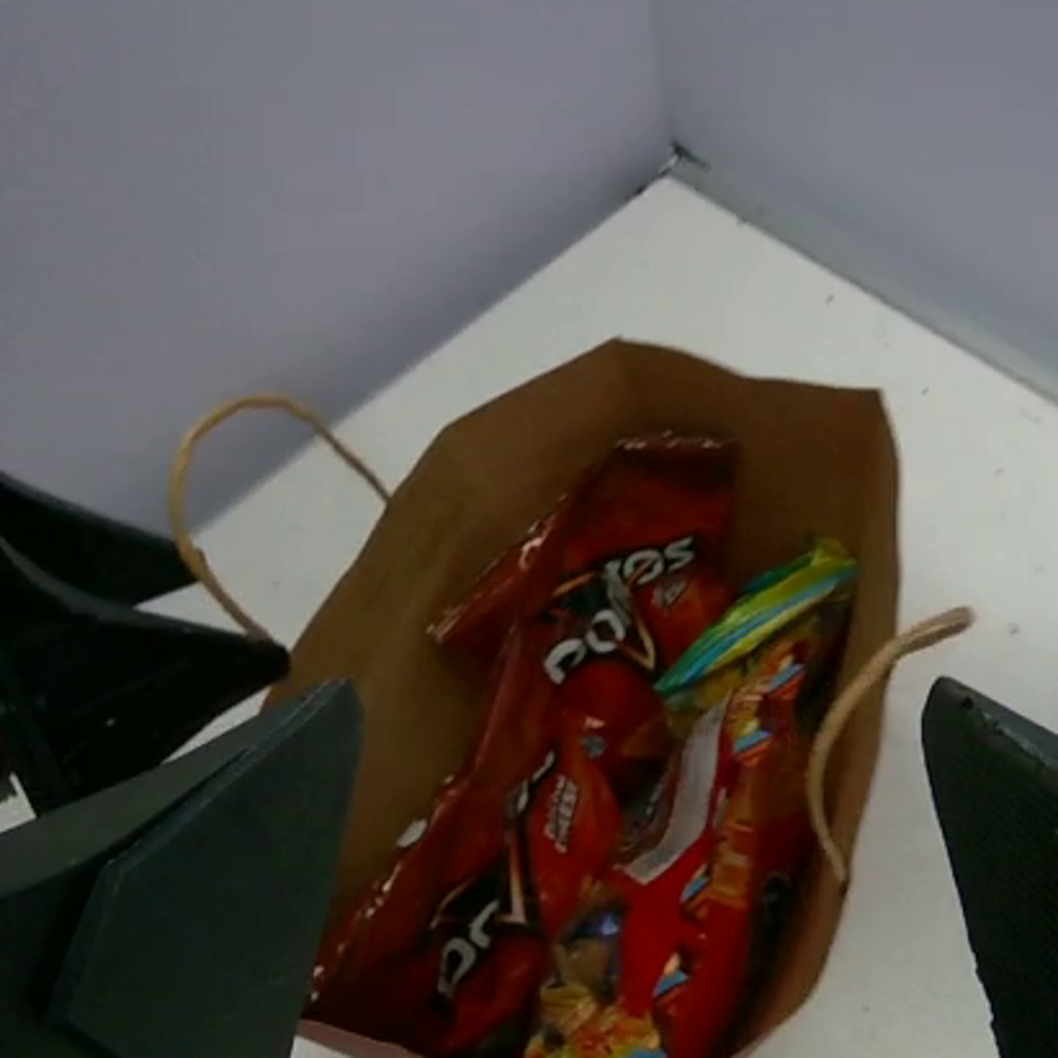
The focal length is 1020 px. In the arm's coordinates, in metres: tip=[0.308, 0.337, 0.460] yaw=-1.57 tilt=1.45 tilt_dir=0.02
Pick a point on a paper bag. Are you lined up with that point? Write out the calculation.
Paper bag: pixel (819, 456)
Going straight down, the gripper lands at: (732, 982)
Error right in the image ≈ 0.050 m
Error up in the image ≈ 0.216 m
Image right, in the arm's axes = (cos(yaw), sin(yaw)) = (cos(-1.57), sin(-1.57)) = (0.001, -1.000)
Image up, in the arm's axes = (-sin(yaw), cos(yaw)) = (1.000, 0.001)
Move = error right × image right + error up × image up = 0.050 × (0.001, -1.000) + 0.216 × (1.000, 0.001) = (0.216, -0.050) m
Goal = tip + move = (0.308, 0.337) + (0.216, -0.050) = (0.524, 0.287) m
Distance to move = √(0.216² + (-0.050)²) = 0.222 m
Lined up (within 0.02 m)? 0.222 ≥ 0.02, so no
